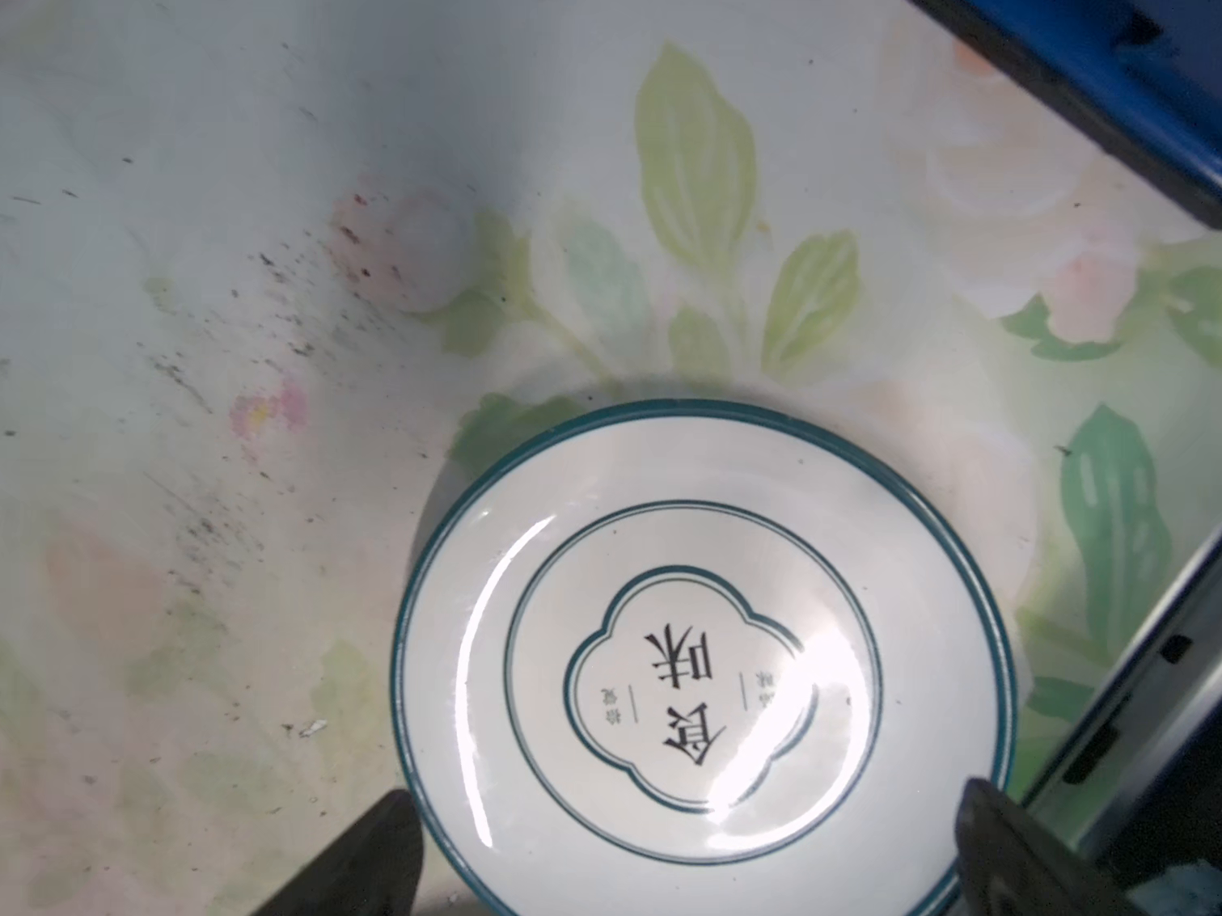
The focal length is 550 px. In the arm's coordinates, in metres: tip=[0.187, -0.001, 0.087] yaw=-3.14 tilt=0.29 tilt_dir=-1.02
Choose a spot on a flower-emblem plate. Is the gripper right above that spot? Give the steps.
Flower-emblem plate: pixel (698, 664)
Going straight down, the gripper lands at: (712, 614)
Offset right in the picture ~ -0.005 m
Offset up in the picture ~ -0.016 m
Picture right, in the arm's axes = (cos(yaw), sin(yaw)) = (cos(-3.14), sin(-3.14)) = (-1.000, -0.002)
Picture up, in the arm's axes = (-sin(yaw), cos(yaw)) = (0.002, -1.000)
Move = offset right * picture right + offset up * picture up = -0.005 * (-1.000, -0.002) + (-0.016) * (0.002, -1.000) = (0.005, 0.016) m
New position = tip + move = (0.187, -0.001) + (0.005, 0.016) = (0.192, 0.015) m
Distance to move = sqrt(0.005**2 + 0.016**2) = 0.017 m
Lined up (within 0.02 m)? 0.017 < 0.02, so yes
